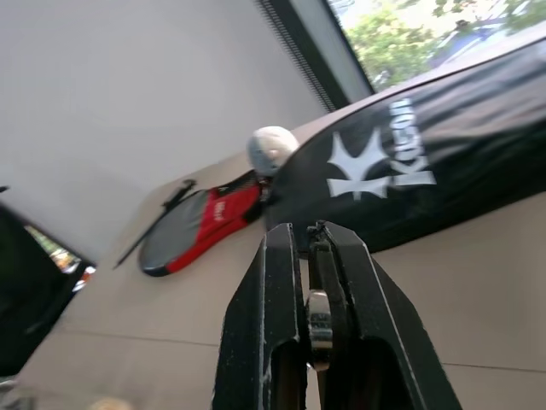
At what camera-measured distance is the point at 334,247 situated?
0.262 feet

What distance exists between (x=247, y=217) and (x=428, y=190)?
9.98 inches

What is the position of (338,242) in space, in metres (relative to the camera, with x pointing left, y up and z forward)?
(-0.017, -0.009, 0.081)

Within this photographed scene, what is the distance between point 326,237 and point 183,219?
1.731ft

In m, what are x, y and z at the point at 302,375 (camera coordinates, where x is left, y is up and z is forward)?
(-0.006, -0.030, 0.059)

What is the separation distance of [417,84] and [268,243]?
15.68 inches

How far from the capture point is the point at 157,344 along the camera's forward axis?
41.2 cm

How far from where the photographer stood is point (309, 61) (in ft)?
2.879

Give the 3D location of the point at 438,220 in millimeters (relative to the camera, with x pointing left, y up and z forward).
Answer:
(-139, -14, 274)

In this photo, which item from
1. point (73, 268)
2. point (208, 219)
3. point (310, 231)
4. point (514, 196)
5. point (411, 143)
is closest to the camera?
point (310, 231)

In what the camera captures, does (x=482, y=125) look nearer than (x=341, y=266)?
No

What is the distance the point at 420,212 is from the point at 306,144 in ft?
0.757

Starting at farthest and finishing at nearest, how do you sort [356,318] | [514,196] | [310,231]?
[514,196] > [310,231] > [356,318]

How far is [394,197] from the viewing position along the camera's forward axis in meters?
0.298

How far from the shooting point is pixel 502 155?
256 mm

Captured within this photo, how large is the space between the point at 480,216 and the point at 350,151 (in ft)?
0.530

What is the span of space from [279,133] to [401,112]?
172mm

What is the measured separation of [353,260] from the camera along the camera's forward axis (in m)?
0.074

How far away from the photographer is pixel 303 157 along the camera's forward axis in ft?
1.497

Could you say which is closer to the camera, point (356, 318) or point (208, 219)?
point (356, 318)

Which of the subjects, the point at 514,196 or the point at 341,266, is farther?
the point at 514,196

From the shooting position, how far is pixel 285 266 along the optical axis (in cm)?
7.2

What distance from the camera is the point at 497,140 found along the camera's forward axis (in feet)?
0.864
